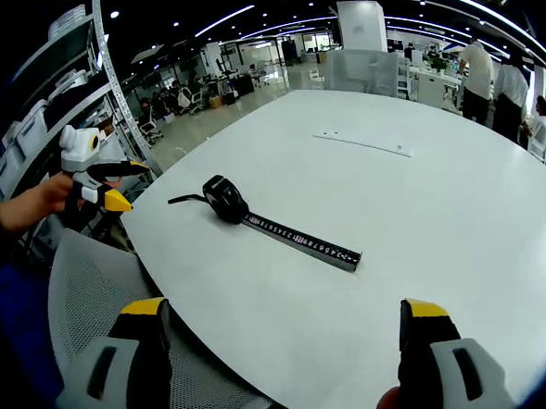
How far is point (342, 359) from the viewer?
0.18 meters

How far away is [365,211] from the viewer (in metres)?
0.33

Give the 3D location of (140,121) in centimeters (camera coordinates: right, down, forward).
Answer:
(-323.9, -204.0, 369.0)

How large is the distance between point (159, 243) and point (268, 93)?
476.1 cm

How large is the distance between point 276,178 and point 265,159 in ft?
0.33

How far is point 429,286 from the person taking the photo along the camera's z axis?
205 mm

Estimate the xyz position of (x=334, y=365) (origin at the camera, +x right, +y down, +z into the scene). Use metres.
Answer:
(0.074, 0.201, 0.174)

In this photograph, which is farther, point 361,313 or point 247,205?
point 247,205

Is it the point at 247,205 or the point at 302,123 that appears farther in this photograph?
the point at 302,123

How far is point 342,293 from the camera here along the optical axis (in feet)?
0.80

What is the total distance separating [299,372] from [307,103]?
3.207ft

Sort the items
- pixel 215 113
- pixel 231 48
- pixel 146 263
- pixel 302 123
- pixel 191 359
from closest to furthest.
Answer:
pixel 191 359 < pixel 146 263 < pixel 302 123 < pixel 215 113 < pixel 231 48

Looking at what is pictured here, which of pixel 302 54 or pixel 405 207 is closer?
pixel 405 207

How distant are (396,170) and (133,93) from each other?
253.31 inches

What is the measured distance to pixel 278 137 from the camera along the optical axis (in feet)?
2.03

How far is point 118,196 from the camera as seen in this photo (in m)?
0.21

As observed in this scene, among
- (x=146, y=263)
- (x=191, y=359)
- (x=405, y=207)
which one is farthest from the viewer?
(x=146, y=263)

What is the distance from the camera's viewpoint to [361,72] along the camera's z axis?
2.819 ft

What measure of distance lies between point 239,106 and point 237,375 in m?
4.56

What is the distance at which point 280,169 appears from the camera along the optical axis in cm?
48.3

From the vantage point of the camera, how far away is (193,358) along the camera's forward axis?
0.21 metres

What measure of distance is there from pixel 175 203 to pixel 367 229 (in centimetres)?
47.0

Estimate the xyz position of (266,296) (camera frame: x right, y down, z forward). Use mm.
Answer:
(-10, 135, 267)
